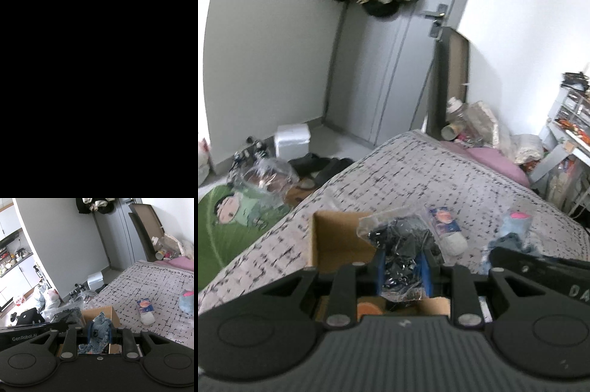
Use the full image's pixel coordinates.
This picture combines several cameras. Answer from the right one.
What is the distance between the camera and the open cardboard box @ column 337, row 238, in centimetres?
33.8 centimetres
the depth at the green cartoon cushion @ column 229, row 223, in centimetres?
80.6 centimetres
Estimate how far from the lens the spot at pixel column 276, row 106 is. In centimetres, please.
117.2 centimetres
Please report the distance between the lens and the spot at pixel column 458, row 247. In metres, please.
0.404 metres
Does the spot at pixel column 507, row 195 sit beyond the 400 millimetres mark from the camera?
yes
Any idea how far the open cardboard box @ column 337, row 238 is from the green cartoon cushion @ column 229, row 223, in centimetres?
80.9 centimetres
